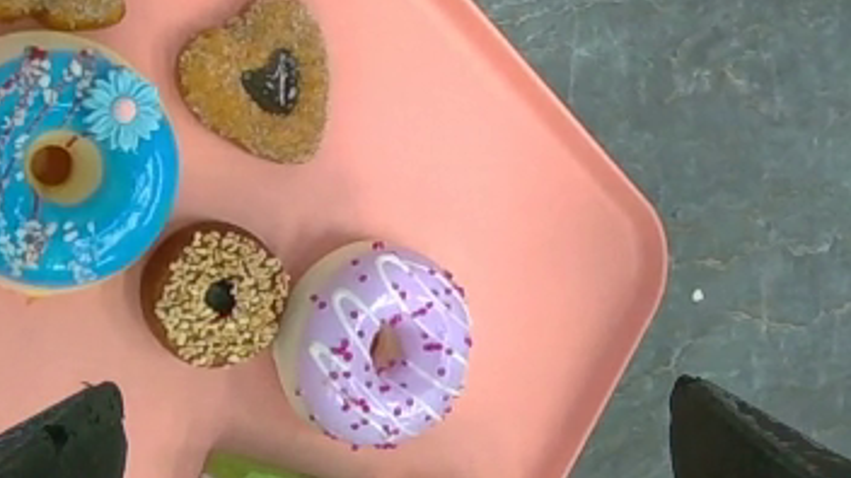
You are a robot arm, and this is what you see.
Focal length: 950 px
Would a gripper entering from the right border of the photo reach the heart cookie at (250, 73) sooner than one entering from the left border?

no

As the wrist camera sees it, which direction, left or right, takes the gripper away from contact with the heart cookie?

right

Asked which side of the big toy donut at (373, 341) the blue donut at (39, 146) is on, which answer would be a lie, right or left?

right

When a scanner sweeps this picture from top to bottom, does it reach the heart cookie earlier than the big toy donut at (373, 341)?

yes

